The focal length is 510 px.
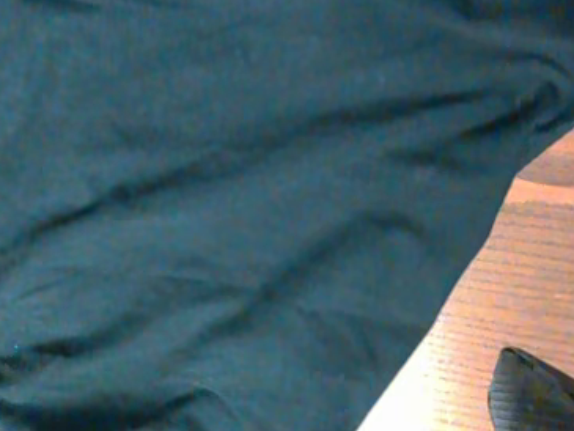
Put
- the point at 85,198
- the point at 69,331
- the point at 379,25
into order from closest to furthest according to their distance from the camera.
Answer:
the point at 379,25, the point at 85,198, the point at 69,331

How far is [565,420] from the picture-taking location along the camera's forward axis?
7.9cm

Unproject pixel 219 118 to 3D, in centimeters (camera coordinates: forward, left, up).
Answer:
(21.1, 2.9, 4.0)

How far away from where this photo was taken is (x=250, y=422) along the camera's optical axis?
24.9 cm

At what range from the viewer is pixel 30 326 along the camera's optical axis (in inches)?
10.20

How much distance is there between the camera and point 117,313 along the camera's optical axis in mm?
247

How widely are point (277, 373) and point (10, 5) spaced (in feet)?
0.675

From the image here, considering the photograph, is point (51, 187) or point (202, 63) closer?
point (202, 63)

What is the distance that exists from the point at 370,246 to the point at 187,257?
0.266 feet

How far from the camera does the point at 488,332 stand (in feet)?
0.712

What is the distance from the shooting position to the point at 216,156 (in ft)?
0.706

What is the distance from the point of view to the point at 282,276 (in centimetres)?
22.5

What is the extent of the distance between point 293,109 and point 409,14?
55mm

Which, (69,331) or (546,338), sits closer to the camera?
(546,338)

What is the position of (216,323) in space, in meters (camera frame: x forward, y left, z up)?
(0.237, 0.033, -0.050)

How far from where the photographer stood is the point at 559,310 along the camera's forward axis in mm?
209

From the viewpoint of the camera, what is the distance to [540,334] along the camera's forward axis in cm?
21.3

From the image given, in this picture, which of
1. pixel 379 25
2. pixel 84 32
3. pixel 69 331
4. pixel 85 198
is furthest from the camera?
pixel 69 331

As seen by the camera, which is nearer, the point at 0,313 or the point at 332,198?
the point at 332,198

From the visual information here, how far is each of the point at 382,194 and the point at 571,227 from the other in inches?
2.72

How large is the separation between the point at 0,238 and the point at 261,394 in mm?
152

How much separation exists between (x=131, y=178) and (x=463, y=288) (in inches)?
5.85

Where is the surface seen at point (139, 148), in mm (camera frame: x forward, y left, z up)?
(221, 66, 30)
